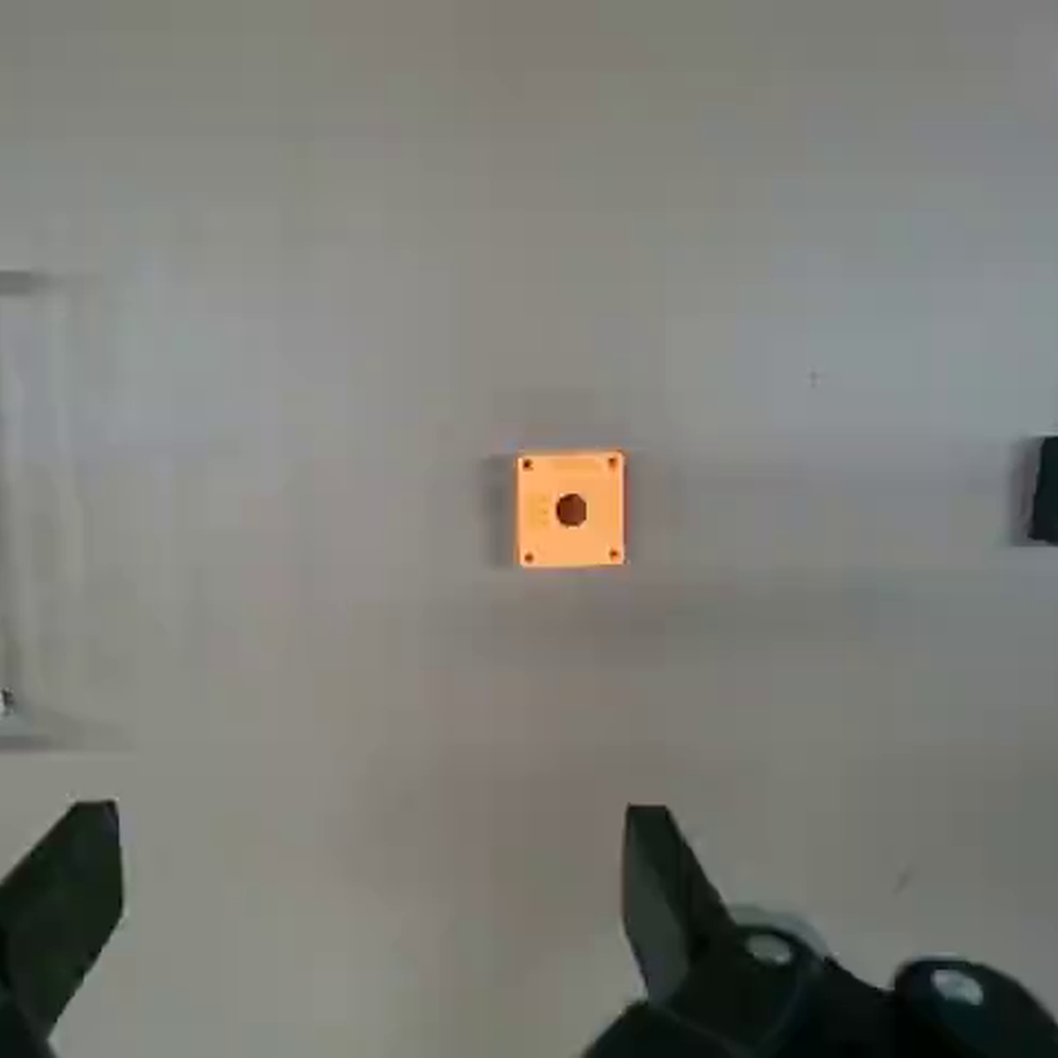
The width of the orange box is 0.072m.
